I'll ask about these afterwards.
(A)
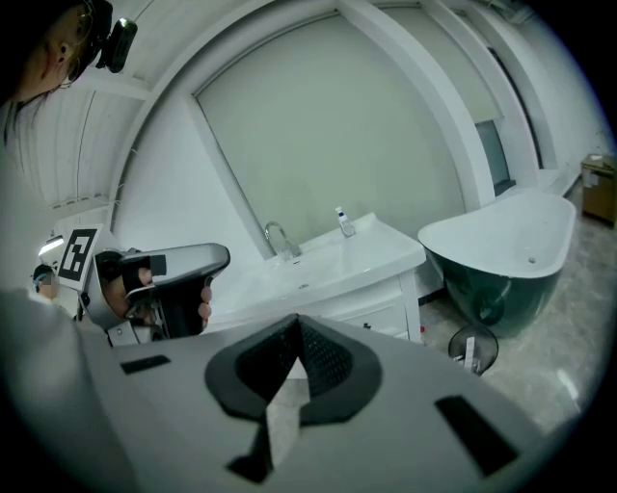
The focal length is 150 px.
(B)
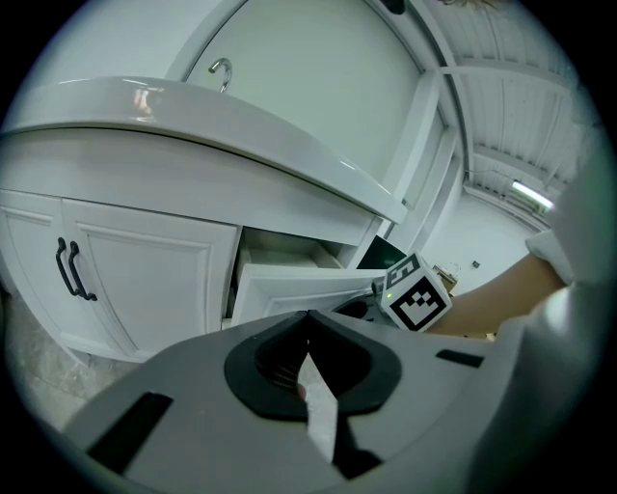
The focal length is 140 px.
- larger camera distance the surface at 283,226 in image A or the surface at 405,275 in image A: the surface at 283,226 in image A
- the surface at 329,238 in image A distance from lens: 83 centimeters
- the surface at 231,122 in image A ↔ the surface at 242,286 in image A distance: 120 centimeters
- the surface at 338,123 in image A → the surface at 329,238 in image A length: 74 centimeters
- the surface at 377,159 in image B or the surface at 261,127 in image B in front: the surface at 261,127 in image B
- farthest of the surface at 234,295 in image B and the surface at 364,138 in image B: the surface at 364,138 in image B
